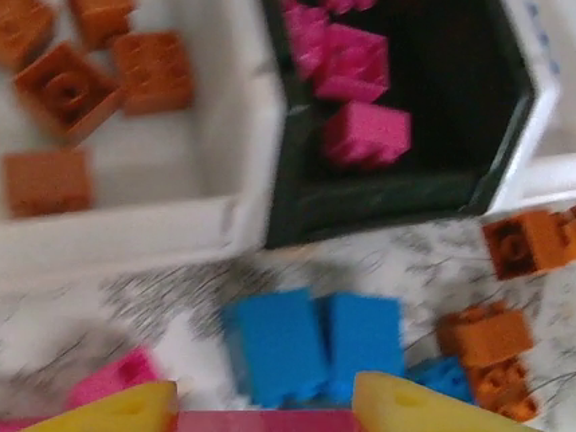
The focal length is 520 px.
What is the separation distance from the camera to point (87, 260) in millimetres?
184

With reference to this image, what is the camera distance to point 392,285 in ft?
0.880

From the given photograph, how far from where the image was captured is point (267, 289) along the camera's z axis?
244mm

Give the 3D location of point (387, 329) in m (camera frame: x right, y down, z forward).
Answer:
(0.042, 0.048, 0.225)

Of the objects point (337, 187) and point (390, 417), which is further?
point (337, 187)

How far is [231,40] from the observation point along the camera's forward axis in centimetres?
18.8

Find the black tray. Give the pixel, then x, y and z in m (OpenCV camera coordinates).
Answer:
[388, 197], at (0.044, -0.008, 0.232)

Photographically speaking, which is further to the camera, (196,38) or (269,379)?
(196,38)

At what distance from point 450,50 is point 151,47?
0.468 feet

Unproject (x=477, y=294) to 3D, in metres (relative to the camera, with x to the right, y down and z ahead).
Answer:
(0.101, 0.042, 0.286)

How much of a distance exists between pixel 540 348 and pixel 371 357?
0.127m

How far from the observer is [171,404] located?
0.263 feet

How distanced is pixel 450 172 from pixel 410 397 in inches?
6.98

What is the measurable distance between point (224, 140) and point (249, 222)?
3.4 cm

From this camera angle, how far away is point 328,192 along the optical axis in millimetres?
215

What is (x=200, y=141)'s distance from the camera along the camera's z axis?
0.235m

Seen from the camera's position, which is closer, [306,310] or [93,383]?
[93,383]

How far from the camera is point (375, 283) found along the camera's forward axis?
10.43 inches
